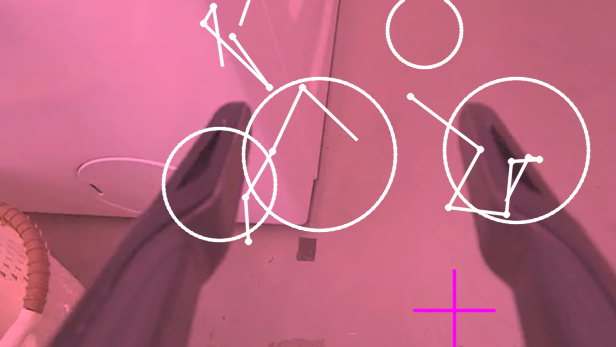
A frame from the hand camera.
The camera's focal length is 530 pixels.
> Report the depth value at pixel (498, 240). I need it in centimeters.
8.9
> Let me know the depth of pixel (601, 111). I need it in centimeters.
49.7
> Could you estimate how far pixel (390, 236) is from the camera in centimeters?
47.8
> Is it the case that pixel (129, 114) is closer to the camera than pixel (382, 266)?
Yes
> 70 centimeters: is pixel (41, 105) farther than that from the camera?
No
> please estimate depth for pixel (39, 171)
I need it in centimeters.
41.6
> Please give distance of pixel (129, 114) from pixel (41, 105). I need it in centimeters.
5.5
